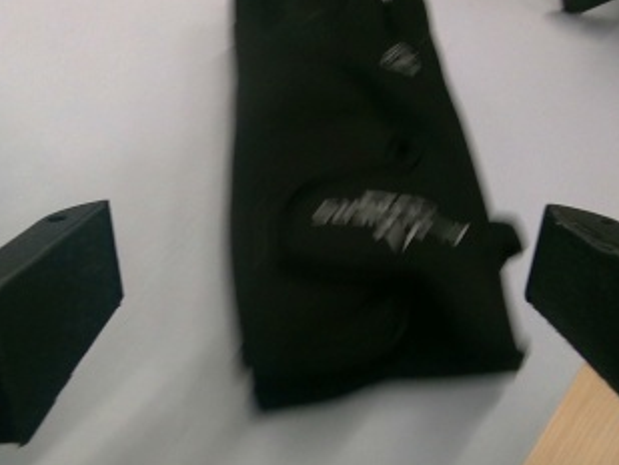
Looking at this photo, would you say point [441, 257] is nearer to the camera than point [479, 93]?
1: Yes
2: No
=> 1
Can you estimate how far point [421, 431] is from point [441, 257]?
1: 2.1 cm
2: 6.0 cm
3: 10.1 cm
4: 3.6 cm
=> 2
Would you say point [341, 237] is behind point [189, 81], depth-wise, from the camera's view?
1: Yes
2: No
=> 2
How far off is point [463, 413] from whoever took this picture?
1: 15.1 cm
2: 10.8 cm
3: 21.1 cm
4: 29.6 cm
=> 1
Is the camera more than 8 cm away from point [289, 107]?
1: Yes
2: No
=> 1
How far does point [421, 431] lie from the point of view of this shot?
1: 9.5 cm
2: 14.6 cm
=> 2
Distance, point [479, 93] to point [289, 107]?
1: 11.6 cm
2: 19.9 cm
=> 1
